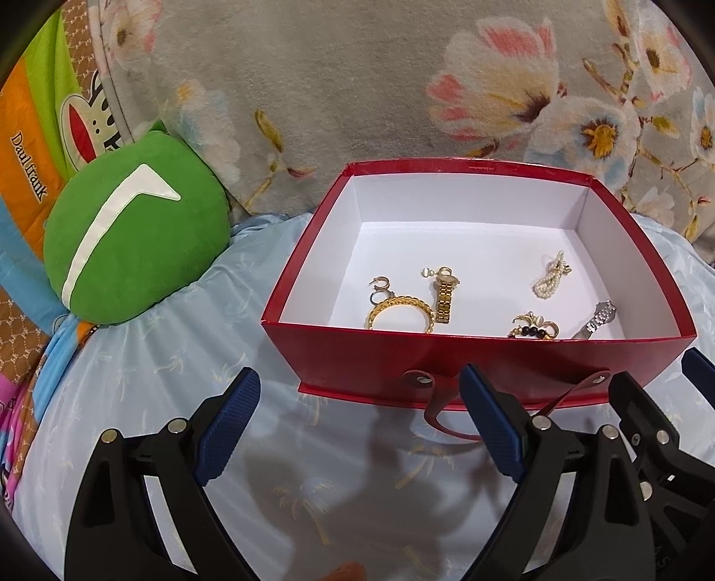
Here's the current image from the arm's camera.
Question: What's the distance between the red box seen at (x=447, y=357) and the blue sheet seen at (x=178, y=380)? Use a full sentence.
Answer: The blue sheet seen at (x=178, y=380) lies at a distance from the red box seen at (x=447, y=357) of about 25cm.

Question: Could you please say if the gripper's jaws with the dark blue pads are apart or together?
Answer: The gripper is open, with a wide gap between its blue-padded jaws.

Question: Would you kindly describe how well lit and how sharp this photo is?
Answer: The photo is brightly lit and mostly sharp, with soft shadows on the sheet.

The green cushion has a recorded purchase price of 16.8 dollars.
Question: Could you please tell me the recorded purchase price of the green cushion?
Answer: The green cushion's recorded purchase price is 16.8 dollars.

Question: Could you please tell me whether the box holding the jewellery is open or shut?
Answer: The box is open at the top, with the jewellery inside it visible.

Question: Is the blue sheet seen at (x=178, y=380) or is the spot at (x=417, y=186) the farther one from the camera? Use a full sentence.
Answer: Measured from the camera, the farther of the blue sheet seen at (x=178, y=380) and the spot at (x=417, y=186) is the spot at (x=417, y=186).

